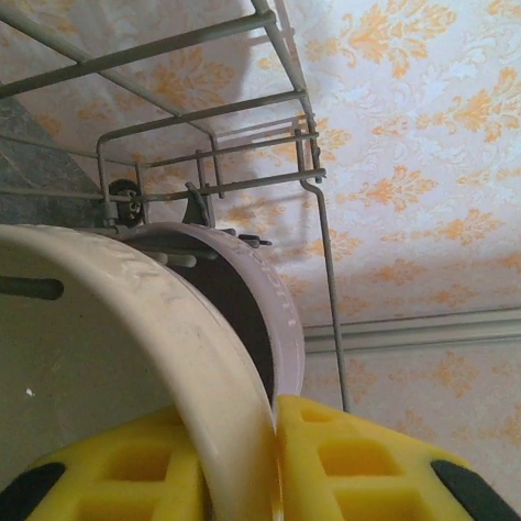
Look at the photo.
Query: Does the extended centerline of the gripper come within 4 centimeters of the cream-white round ceramic bowl @ column 34, row 375?
Result: no
Query: The cream-white round ceramic bowl @ column 34, row 375: how far in front of the fingers, along the direction the hand points? In centimeters, please. Leave out the unit.
Result: 3.6
